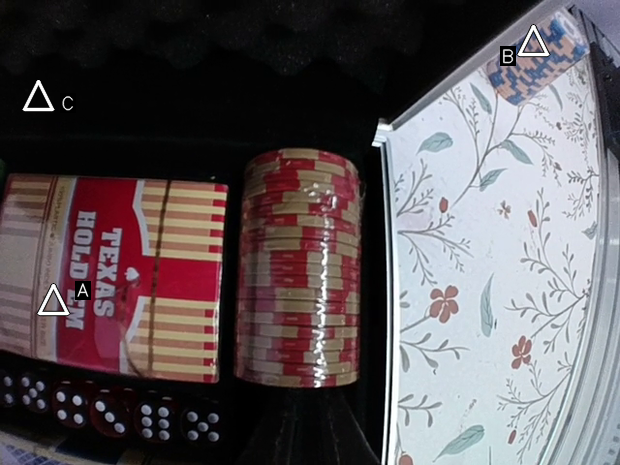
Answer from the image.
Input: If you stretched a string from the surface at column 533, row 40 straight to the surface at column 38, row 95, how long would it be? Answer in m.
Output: 0.247 meters
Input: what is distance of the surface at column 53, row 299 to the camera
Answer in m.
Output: 0.085 meters
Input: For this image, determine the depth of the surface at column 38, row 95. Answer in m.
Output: 0.082 meters
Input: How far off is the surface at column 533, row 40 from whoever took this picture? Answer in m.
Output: 0.145 meters
